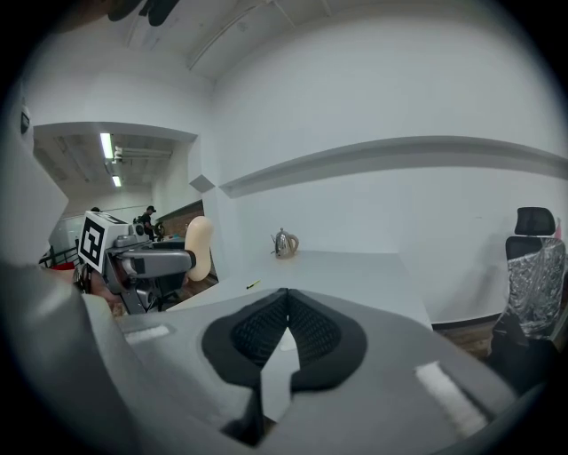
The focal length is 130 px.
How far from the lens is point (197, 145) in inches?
49.32

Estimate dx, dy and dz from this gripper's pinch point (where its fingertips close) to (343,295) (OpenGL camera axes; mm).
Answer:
(245, -255, -405)

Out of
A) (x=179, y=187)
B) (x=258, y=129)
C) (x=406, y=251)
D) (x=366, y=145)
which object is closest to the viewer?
(x=366, y=145)

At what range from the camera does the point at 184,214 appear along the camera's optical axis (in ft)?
8.385

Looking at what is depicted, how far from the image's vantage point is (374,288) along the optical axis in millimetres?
508

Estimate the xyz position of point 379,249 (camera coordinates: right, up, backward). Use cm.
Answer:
(65.3, -18.4, -83.8)

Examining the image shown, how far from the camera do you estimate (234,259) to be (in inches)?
60.28

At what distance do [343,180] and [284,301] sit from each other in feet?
3.114

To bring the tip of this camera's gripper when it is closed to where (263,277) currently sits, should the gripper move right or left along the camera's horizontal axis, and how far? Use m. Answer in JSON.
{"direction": "left", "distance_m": 0.134}

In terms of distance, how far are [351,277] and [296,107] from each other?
1167mm

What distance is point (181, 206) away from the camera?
2331 millimetres

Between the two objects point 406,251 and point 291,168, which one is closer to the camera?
point 406,251

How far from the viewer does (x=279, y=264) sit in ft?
3.035

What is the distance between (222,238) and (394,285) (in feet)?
5.099

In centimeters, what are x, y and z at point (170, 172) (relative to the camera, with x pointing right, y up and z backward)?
(-280.6, 121.7, -254.5)

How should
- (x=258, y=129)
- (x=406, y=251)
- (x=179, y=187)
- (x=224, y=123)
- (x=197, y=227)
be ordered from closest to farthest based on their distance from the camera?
(x=197, y=227) < (x=406, y=251) < (x=258, y=129) < (x=224, y=123) < (x=179, y=187)

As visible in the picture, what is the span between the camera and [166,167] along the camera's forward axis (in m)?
2.761

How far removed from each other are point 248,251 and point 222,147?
3.920 feet

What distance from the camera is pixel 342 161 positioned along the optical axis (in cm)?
85.9

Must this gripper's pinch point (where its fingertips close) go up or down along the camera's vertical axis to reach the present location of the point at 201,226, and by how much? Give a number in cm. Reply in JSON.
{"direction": "up", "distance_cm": 4.9}

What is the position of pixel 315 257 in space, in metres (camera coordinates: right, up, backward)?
(0.211, -0.253, -0.973)

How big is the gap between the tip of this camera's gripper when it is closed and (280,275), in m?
0.712

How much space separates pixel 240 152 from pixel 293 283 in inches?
46.61

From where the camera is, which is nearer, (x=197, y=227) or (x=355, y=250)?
(x=197, y=227)

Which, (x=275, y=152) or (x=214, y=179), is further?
(x=214, y=179)

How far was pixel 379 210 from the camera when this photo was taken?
0.798 metres

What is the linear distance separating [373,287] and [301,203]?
771 mm
